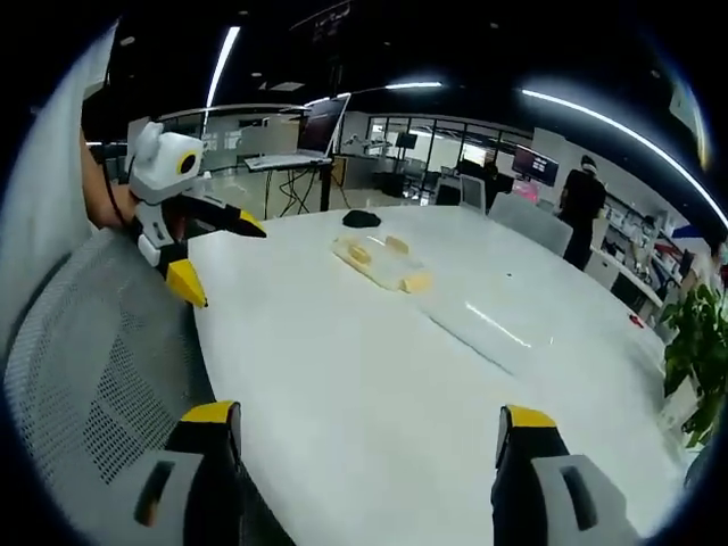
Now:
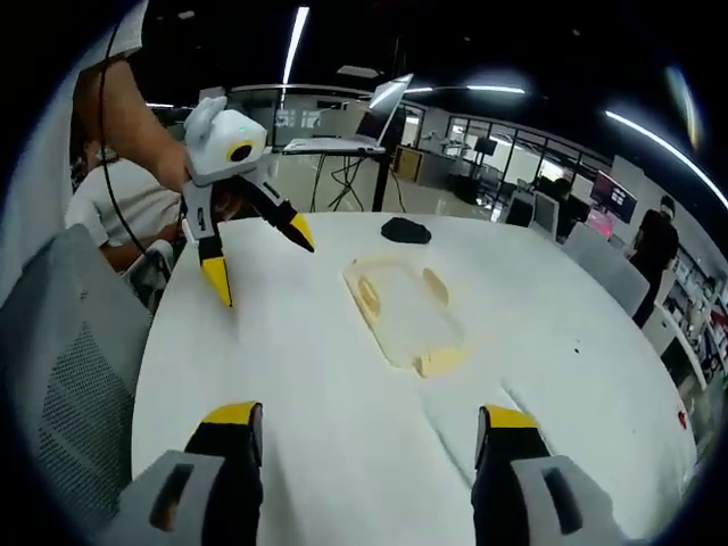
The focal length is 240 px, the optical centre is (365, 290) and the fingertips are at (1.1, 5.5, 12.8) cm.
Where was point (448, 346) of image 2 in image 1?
[418, 276]
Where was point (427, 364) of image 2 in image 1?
[409, 283]
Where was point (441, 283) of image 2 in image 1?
[402, 242]
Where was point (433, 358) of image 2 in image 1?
[412, 279]
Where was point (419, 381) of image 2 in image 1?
[406, 296]
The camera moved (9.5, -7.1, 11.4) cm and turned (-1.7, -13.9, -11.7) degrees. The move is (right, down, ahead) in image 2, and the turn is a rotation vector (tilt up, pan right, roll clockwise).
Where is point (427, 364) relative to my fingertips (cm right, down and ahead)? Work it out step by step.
In image 1: (409, 283)
Lens distortion: small
Without the rotation = (409, 283) rotated by (1.7, 13.9, 11.7) degrees = (474, 291)
Parallax in y = 291 − 364 = -73 px
Pixels from centre = 291 − 290 = 1 px
Depth = (focal length × move down − pixels from centre × move ahead) / parallax = (240 × (-7.1) − 1 × 11.4) / (-73) = (-1704 − 11.4) / (-73) = -1715.4 / (-73) = 23.5 cm
Right of the camera ≈ 6.4 cm
Down from the camera ≈ 7.7 cm
Offset = (right, down, depth) − fingertips = (6.4, 7.7, 23.5) − (1.1, 5.5, 12.8) = (5.3, 2.2, 10.7) cm
Is that point where the fingertips would close? no
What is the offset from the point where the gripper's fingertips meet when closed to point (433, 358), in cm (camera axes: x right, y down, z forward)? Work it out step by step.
In image 1: (412, 279)
Lens distortion: small
Without the rotation = (412, 279) rotated by (1.7, 13.9, 11.7) degrees = (479, 288)
Parallax in y = 288 − 358 = -70 px
Pixels from centre = 288 − 290 = -2 px
Depth = (focal length × move down − pixels from centre × move ahead) / parallax = (240 × (-7.1) − (-2) × 11.4) / (-70) = (-1704 − (-22.8)) / (-70) = -1681.2 / (-70) = 24.0 cm
Right of the camera ≈ 7.3 cm
Down from the camera ≈ 7.3 cm
Offset = (right, down, depth) − fingertips = (7.3, 7.3, 24.0) − (1.1, 5.5, 12.8) = (6.2, 1.8, 11.2) cm
Is that point where the fingertips would close? no
